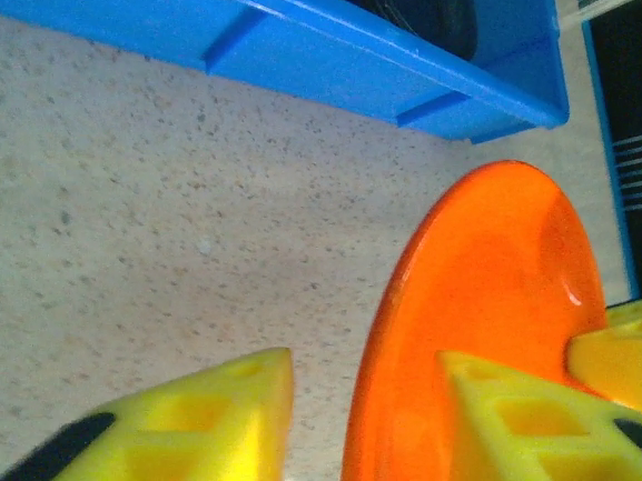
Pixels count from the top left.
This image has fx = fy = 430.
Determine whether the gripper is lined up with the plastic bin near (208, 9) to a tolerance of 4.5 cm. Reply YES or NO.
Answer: NO
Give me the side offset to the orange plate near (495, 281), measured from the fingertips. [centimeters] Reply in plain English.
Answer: Best guess: 4.3 cm to the right.
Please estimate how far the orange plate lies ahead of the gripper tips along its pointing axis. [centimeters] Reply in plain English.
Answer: Close to 4.9 cm.
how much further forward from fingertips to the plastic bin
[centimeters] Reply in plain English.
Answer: 12.8 cm ahead.
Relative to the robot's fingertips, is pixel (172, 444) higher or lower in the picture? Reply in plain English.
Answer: In the picture, pixel (172, 444) appears lower than the robot's fingertips.
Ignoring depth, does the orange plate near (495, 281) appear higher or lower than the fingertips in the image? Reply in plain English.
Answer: In the image, the orange plate near (495, 281) appears higher than the fingertips.
